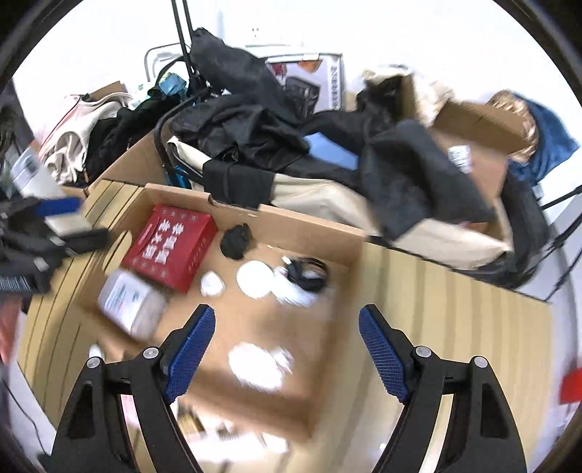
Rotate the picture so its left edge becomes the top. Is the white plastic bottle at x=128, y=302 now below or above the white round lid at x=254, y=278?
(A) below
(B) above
B
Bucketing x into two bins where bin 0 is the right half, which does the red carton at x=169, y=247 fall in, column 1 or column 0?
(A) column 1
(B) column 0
A
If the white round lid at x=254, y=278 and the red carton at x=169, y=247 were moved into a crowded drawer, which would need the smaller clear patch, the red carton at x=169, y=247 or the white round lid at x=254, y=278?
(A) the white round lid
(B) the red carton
A
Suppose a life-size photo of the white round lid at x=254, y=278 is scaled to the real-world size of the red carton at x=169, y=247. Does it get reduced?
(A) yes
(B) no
B
